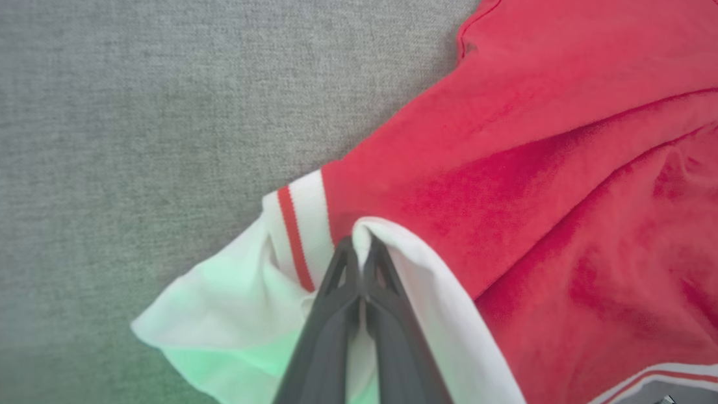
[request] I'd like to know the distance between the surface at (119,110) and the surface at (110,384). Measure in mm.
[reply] The distance separating the surface at (119,110) and the surface at (110,384) is roughly 81 mm.
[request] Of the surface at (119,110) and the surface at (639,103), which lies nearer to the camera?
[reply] Comparing the surface at (119,110) and the surface at (639,103), the smaller distance from the camera belongs to the surface at (119,110).
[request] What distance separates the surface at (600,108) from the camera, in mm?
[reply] Along the camera's viewing axis, the surface at (600,108) is 122 mm out.
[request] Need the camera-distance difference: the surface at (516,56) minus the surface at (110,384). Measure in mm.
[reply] How much farther the surface at (516,56) is than the surface at (110,384) from the camera: 32 mm.
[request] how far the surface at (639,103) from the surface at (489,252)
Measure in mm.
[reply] The real-world distance between the surface at (639,103) and the surface at (489,252) is approximately 96 mm.
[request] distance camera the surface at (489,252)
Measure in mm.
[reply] The distance between the lens and the surface at (489,252) is 111 mm.
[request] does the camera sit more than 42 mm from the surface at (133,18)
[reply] yes
